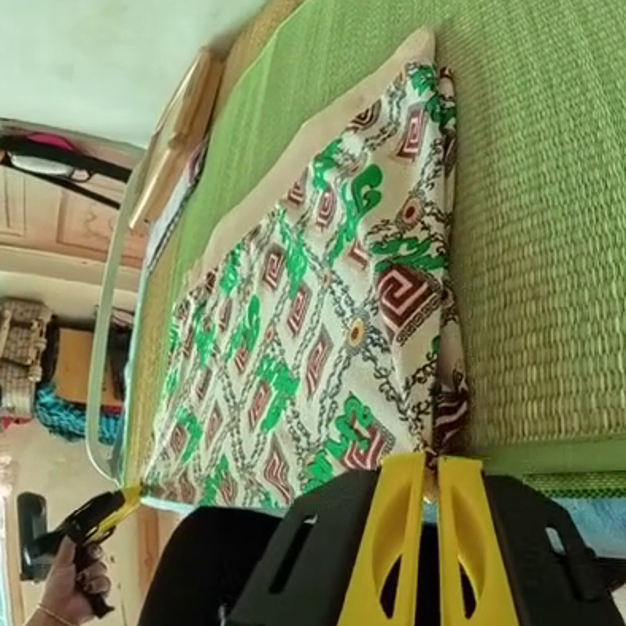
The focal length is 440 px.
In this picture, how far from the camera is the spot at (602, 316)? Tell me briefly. Relative to the camera, the spot at (602, 316) sits at a depth of 167 mm.
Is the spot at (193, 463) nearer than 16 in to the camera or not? No.
